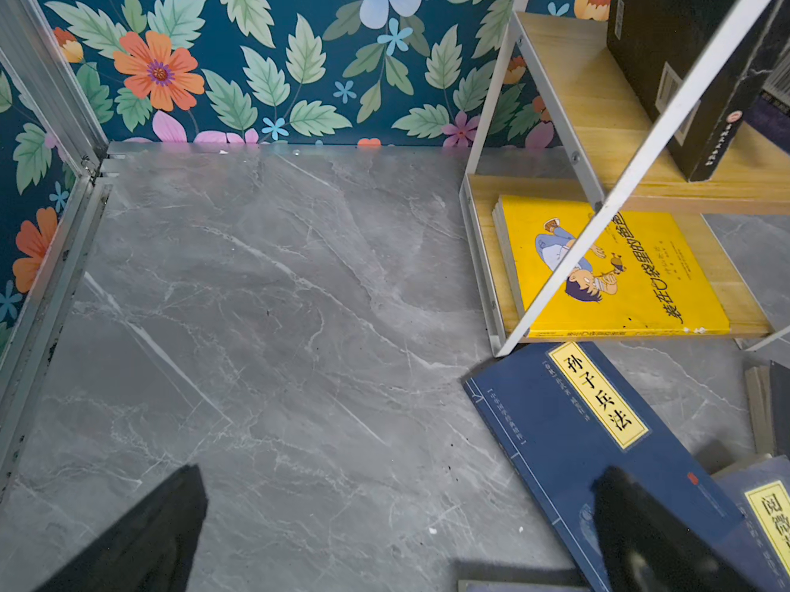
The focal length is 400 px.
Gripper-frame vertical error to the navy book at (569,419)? 18.6 cm down.
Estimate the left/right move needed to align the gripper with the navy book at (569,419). 14.3 cm right.
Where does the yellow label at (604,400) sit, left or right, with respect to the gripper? Right.
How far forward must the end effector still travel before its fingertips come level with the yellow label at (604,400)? 20.4 cm.
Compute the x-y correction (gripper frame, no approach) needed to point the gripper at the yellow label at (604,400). 18.0 cm right and 17.9 cm down.
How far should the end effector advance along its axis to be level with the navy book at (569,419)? 18.9 cm.
